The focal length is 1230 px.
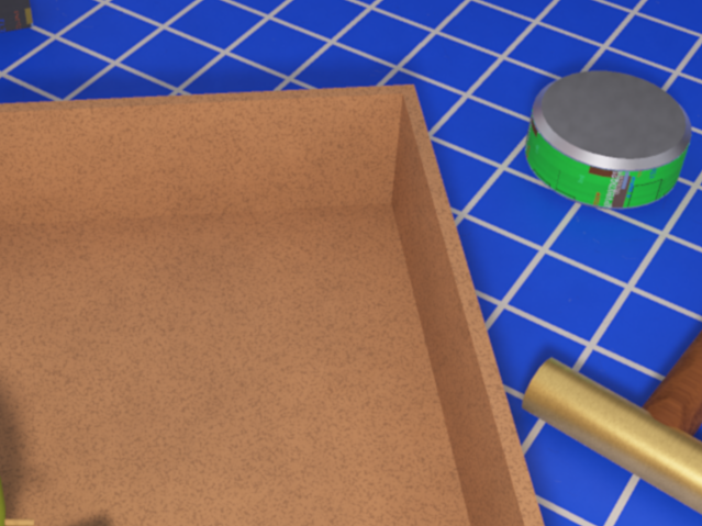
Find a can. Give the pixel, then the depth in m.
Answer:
[606, 140], 0.648 m

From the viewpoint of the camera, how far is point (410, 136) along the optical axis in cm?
58.8

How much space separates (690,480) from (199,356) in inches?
8.78

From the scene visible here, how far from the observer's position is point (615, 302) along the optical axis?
2.009 ft

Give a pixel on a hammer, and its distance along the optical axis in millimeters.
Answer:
[686,401], 537 millimeters

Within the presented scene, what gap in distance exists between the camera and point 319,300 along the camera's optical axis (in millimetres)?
598

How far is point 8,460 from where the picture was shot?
1.708 feet

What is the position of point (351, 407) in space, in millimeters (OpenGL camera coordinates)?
(0, -65, -552)

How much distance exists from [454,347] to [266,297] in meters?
0.116

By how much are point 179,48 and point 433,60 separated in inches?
6.11

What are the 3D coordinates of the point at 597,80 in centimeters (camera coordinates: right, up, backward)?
(13.6, 10.1, -68.5)

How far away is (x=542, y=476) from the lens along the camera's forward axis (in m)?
0.535

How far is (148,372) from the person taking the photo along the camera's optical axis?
1.836 ft

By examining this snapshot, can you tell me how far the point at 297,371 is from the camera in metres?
0.565

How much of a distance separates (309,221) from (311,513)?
0.588 ft

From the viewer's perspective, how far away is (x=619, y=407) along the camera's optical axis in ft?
1.739
